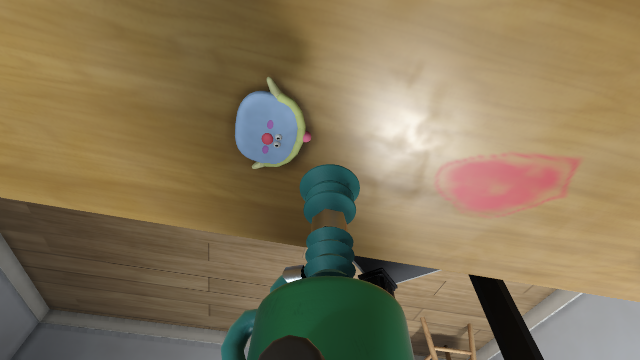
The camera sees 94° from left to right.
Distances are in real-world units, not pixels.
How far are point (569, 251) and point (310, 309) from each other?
26.7 centimetres

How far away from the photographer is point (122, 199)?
214mm

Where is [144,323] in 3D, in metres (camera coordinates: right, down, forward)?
(-1.092, 0.893, 1.871)

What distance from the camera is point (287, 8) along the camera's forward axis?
0.138 meters

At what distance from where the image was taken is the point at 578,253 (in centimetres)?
24.0

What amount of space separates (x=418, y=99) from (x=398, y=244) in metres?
0.121

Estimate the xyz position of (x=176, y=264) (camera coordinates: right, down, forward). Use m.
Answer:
(-0.721, 0.425, 1.511)

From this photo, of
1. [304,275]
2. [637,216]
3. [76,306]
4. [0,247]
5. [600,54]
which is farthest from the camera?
[76,306]

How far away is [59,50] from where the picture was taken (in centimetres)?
15.2

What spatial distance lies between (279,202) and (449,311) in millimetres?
1859

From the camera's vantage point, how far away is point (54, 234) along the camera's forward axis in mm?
1389

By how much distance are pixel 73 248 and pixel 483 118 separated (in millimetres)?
1848

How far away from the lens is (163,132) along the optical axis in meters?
0.180

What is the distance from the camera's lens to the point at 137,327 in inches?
72.67

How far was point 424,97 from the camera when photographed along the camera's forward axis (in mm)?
162

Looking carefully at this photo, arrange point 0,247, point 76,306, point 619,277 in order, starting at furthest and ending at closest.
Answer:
point 76,306 → point 0,247 → point 619,277

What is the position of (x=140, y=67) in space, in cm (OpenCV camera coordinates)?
(-9.3, -5.8, 15.6)

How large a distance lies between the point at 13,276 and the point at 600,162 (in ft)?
7.274

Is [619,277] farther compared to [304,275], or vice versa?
[619,277]

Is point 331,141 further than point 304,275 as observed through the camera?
Yes

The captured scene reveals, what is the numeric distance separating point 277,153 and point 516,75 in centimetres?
13.4

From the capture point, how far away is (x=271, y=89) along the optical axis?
6.18 inches

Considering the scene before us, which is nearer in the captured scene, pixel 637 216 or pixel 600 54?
pixel 600 54
